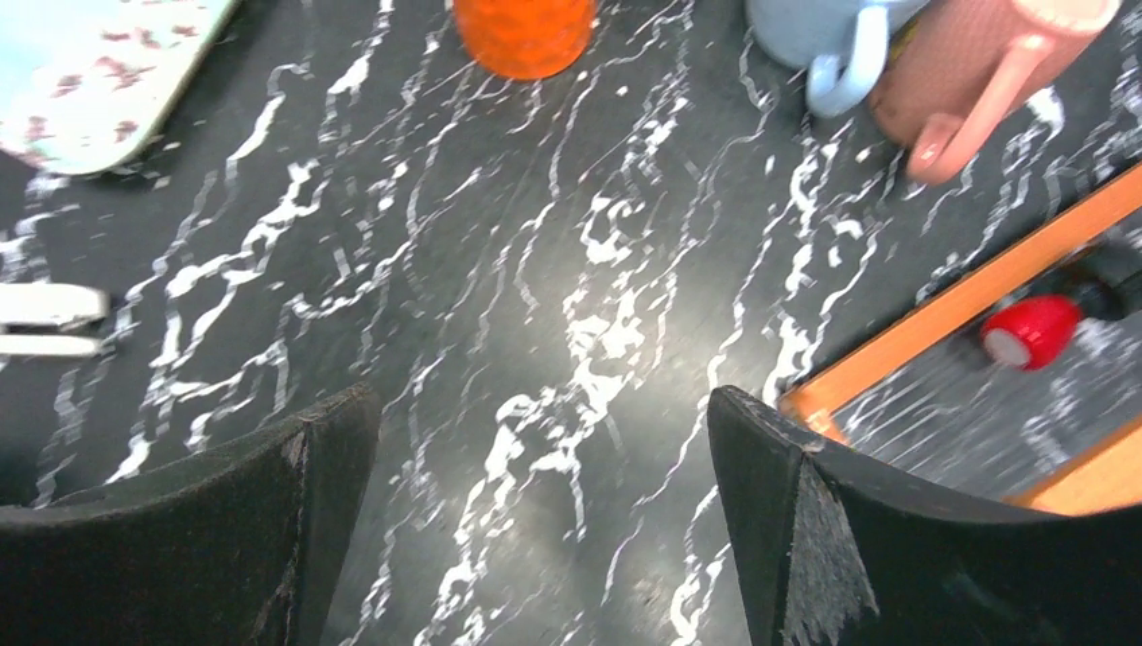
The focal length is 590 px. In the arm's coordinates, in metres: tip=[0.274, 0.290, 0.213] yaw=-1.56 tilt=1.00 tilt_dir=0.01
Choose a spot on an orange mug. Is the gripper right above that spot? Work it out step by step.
Orange mug: at (525, 37)
Spot straight below the gripper: (555, 400)
Error right in the picture: about -0.015 m
Error up in the picture: about 0.199 m
Picture right, in the arm's axes = (cos(yaw), sin(yaw)) = (cos(-1.56), sin(-1.56)) = (0.011, -1.000)
Picture up, in the arm's axes = (-sin(yaw), cos(yaw)) = (1.000, 0.011)
Move = error right * picture right + error up * picture up = -0.015 * (0.011, -1.000) + 0.199 * (1.000, 0.011) = (0.199, 0.017) m
New position = tip + move = (0.274, 0.290) + (0.199, 0.017) = (0.473, 0.307) m
Distance to move = sqrt(0.199^2 + 0.017^2) = 0.200 m
Lined up (within 0.02 m)? 0.200 >= 0.02, so no
